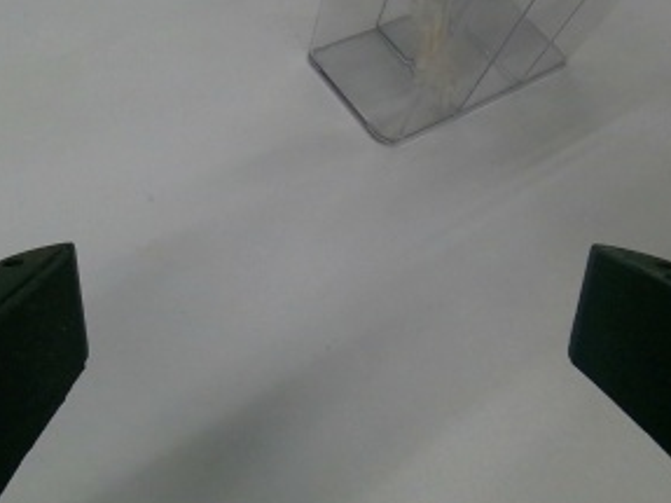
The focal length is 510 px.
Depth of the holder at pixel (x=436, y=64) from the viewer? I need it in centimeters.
18.4 centimeters.

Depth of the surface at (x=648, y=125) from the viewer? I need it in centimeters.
26.0 centimeters.

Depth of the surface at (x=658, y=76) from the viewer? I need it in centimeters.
28.2 centimeters.

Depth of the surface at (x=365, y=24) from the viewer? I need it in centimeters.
21.5 centimeters.

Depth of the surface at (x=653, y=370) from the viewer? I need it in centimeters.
8.0 centimeters.

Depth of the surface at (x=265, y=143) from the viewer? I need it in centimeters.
19.5 centimeters.

